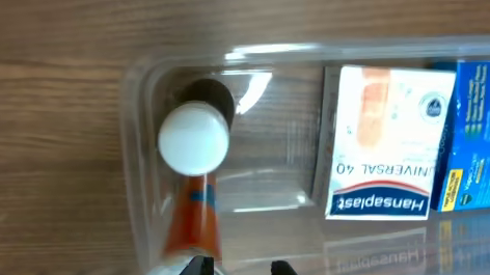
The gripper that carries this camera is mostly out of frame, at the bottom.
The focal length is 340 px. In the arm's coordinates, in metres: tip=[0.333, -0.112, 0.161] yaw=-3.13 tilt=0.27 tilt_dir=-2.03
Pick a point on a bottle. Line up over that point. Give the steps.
Bottle: at (192, 211)
Going straight down, the gripper lands at: (211, 151)
Gap right in the picture ≈ -0.014 m
Gap up in the picture ≈ -0.017 m
Picture right, in the arm's axes = (cos(yaw), sin(yaw)) = (cos(-3.13), sin(-3.13)) = (-1.000, -0.012)
Picture up, in the arm's axes = (-sin(yaw), cos(yaw)) = (0.012, -1.000)
Move = gap right · picture right + gap up · picture up = -0.014 · (-1.000, -0.012) + (-0.017) · (0.012, -1.000) = (0.014, 0.017) m
Target = tip + move = (0.333, -0.112) + (0.014, 0.017) = (0.347, -0.095) m
Length of the move = √(0.014² + 0.017²) = 0.022 m
Already lined up (within 0.02 m)? 0.022 ≥ 0.02, so no
